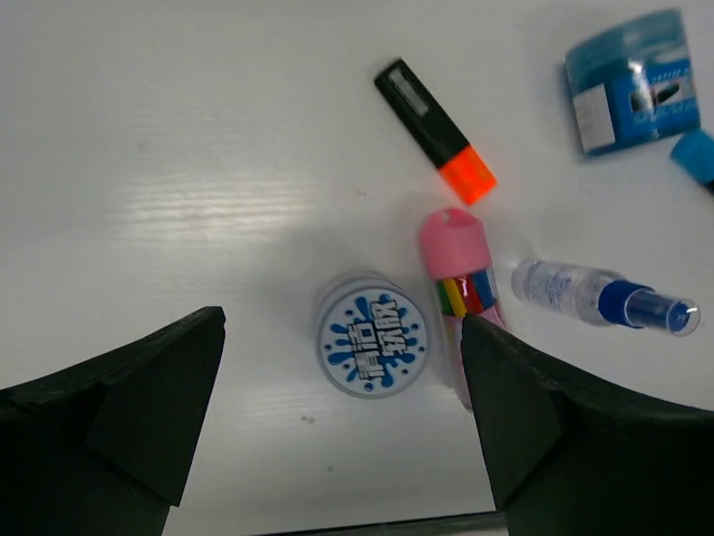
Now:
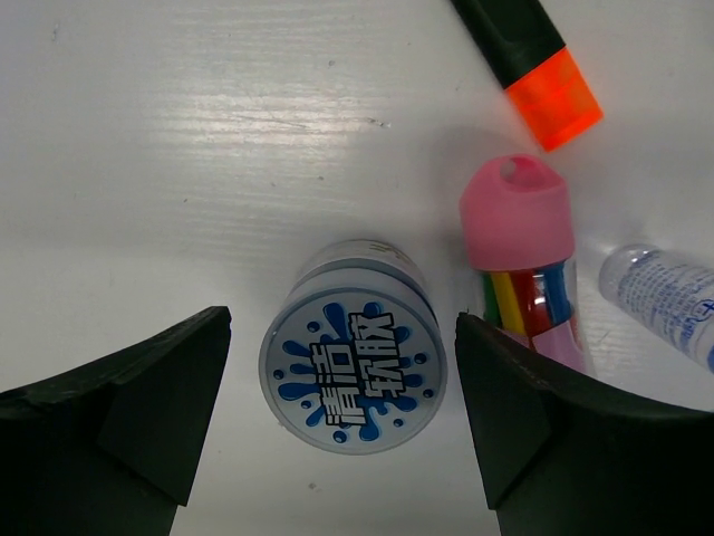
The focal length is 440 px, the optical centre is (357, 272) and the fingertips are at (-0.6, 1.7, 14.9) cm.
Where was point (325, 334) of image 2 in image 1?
[356, 317]
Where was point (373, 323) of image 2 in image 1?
[384, 307]
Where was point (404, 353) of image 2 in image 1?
[404, 324]
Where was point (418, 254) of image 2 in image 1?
[391, 276]
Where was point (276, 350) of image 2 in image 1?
[326, 331]
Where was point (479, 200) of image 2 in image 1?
[431, 234]
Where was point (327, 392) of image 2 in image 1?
[359, 356]
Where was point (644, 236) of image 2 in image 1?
[533, 254]
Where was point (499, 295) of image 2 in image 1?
[449, 293]
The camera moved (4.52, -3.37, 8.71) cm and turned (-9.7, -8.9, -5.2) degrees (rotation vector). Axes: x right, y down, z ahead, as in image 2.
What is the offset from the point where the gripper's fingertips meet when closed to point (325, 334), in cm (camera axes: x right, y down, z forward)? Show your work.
Match in image 1: (356, 317)
Lens distortion: small
Without the rotation = (356, 317) rotated by (9.7, 8.9, 5.2) degrees = (424, 245)
Parallax in x = 424 - 325 = 99 px
Pixels from centre = 424 - 357 = 67 px
Depth = (focal length * move right - pixels from centre * move ahead) / parallax = (440 * 4.52 - 67 * 8.71) / 99 = (1988.8 - 583.57) / 99 = 1405.23 / 99 = 14.2 cm
Right of the camera = (x - centre x) * depth / focal length = (325 - 357) * 14.2 / 440 = -1.0 cm
Down from the camera = (y - centre y) * depth / focal length = (334 - 272) * 14.2 / 440 = 2.0 cm
Offset = (right, down, depth) - fingertips = (-1.0, 2.0, 14.2) - (-0.6, 1.7, 14.9) = (-0.4, 0.3, -0.7) cm
Would the fingertips close on that exact spot? yes
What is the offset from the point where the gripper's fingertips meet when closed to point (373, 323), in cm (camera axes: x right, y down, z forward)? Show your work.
Match in image 1: (384, 307)
Lens distortion: small
Without the rotation = (384, 307) rotated by (9.7, 8.9, 5.2) degrees = (454, 238)
Parallax in y = 238 - 323 = -85 px
Pixels from centre = 238 - 272 = -34 px
Depth = (focal length * move down - pixels from centre * move ahead) / parallax = (440 * (-3.37) - (-34) * 8.71) / (-85) = (-1482.8 - (-296.14)) / (-85) = -1186.66 / (-85) = 14.0 cm
Right of the camera = (x - centre x) * depth / focal length = (373 - 357) * 14.0 / 440 = 0.5 cm
Down from the camera = (y - centre y) * depth / focal length = (323 - 272) * 14.0 / 440 = 1.6 cm
Offset = (right, down, depth) - fingertips = (0.5, 1.6, 14.0) - (-0.6, 1.7, 14.9) = (1.1, -0.1, -0.9) cm
Would the fingertips close on that exact spot? yes
